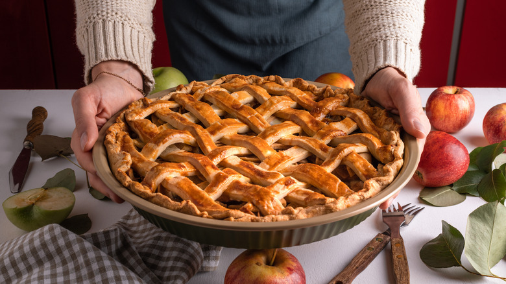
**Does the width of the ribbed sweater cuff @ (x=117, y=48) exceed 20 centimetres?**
No.

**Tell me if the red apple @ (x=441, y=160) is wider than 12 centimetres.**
No.

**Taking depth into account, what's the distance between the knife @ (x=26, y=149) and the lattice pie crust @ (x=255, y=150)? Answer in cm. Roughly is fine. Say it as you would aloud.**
Thirty centimetres.

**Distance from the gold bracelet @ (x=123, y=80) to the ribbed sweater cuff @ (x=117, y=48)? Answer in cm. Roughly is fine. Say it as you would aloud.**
Four centimetres.

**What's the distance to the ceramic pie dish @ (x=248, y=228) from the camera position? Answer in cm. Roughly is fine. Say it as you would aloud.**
Forty-nine centimetres.

